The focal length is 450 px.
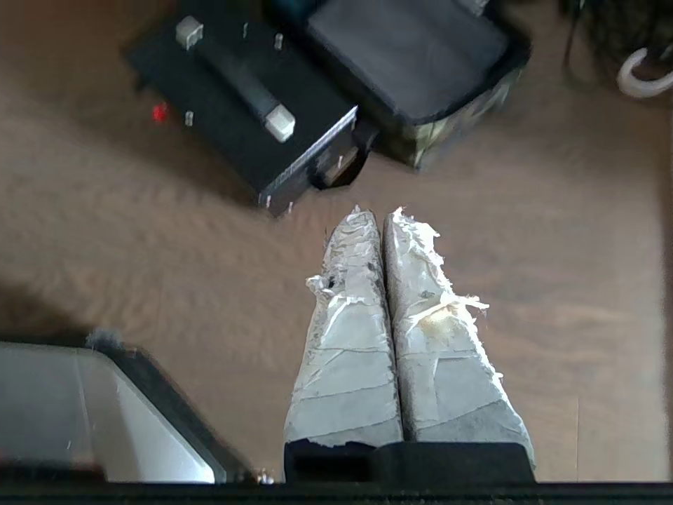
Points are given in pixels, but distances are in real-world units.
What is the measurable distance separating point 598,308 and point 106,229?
74.6 centimetres

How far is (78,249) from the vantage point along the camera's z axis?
680mm

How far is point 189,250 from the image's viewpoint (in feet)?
2.228

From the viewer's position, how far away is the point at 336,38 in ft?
2.385

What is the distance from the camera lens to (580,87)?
71.8 centimetres

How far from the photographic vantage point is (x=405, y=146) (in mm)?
614

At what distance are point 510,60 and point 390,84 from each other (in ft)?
0.667

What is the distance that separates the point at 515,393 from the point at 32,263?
29.02 inches

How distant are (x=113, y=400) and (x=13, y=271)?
402mm

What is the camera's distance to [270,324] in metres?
0.663

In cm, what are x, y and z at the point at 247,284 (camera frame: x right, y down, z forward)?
(-13.2, 4.8, 67.1)

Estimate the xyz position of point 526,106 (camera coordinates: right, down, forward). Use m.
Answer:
(0.298, -0.229, 0.713)

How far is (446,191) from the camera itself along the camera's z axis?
691 millimetres

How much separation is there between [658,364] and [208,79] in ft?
2.459

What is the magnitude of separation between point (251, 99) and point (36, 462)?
1.424ft

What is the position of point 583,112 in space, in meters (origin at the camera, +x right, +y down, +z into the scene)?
(0.389, -0.221, 0.711)

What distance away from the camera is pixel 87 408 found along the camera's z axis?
0.407 metres

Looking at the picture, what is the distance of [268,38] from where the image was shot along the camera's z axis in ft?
1.877
